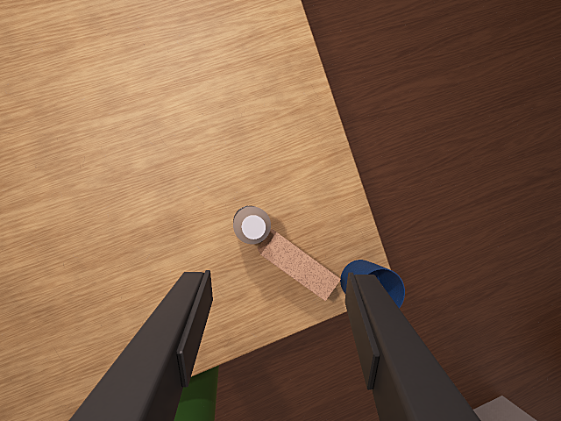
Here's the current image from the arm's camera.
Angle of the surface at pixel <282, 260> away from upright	90 deg
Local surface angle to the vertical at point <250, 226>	90 deg
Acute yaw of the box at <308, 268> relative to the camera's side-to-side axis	37 deg
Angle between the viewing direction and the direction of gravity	8 deg
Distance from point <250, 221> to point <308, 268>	123 mm
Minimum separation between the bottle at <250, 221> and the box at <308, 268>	10 mm
